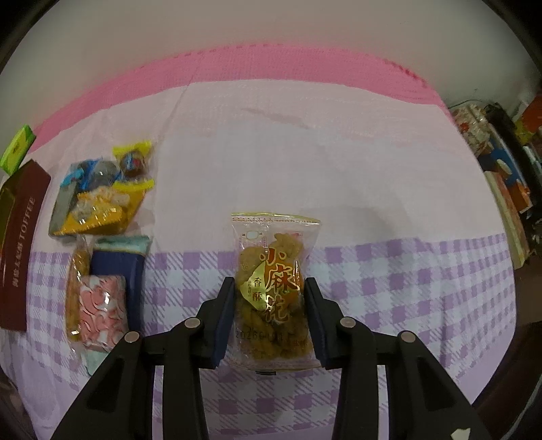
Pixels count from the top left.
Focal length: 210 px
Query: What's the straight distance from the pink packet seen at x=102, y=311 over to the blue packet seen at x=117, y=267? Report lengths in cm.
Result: 4.0
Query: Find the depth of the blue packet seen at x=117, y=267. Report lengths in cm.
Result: 11.6
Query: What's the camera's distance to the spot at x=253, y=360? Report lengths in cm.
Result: 8.6
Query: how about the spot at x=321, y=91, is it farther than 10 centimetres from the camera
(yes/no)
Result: yes
